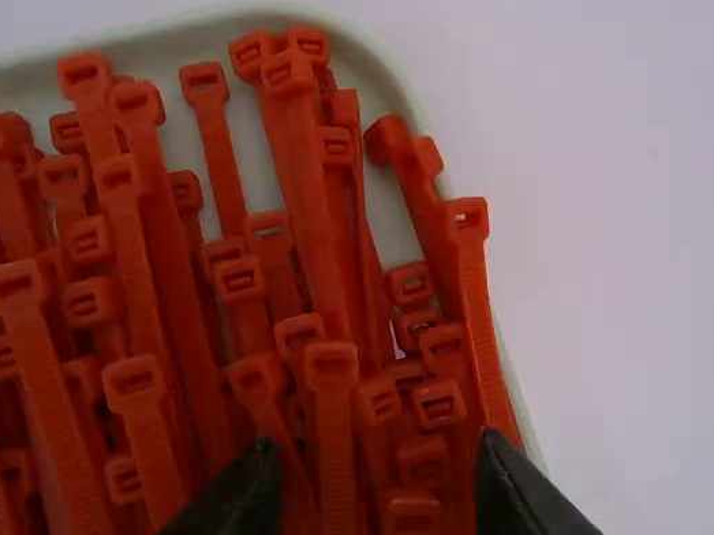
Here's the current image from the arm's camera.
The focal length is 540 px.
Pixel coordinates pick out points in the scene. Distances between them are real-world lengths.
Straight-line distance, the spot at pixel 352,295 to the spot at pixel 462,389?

0.027 metres

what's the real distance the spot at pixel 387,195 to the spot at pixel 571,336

0.053 metres

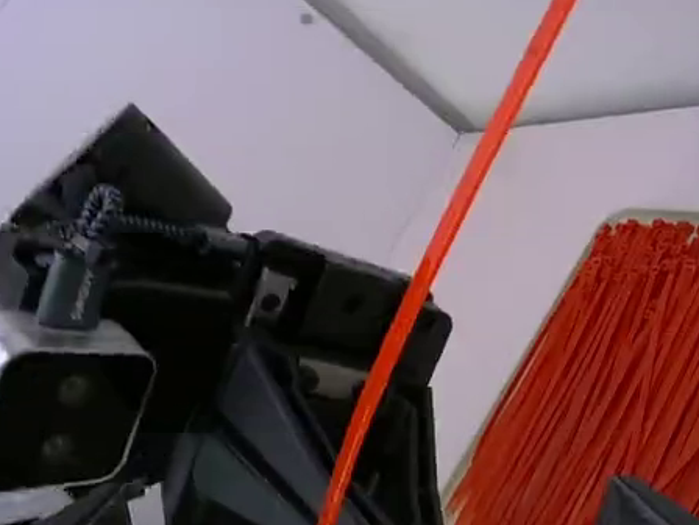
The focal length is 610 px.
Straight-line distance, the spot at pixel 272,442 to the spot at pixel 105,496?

0.074 metres

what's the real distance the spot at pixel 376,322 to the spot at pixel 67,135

0.722 metres

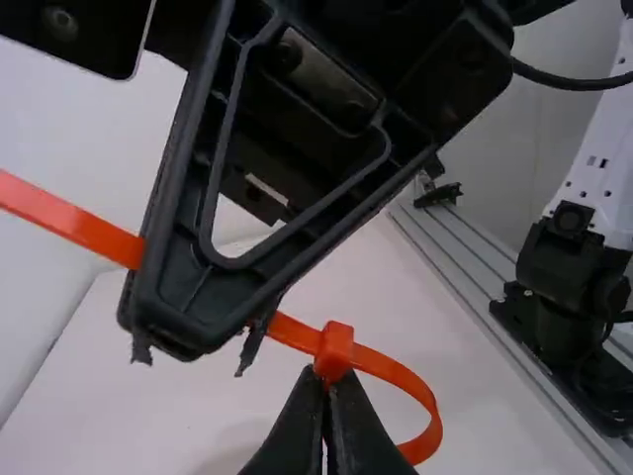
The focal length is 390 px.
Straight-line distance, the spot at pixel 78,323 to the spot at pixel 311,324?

0.453 metres

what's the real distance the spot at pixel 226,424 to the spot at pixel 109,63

0.449 metres

